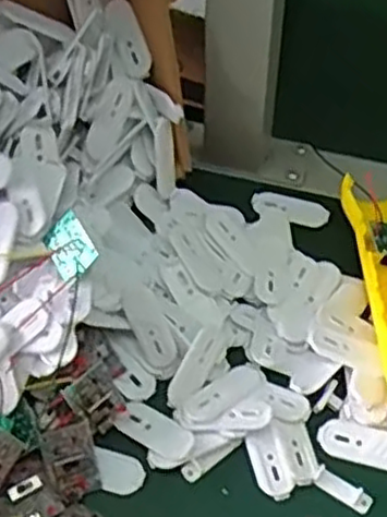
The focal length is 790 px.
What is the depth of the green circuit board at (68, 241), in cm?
41.5
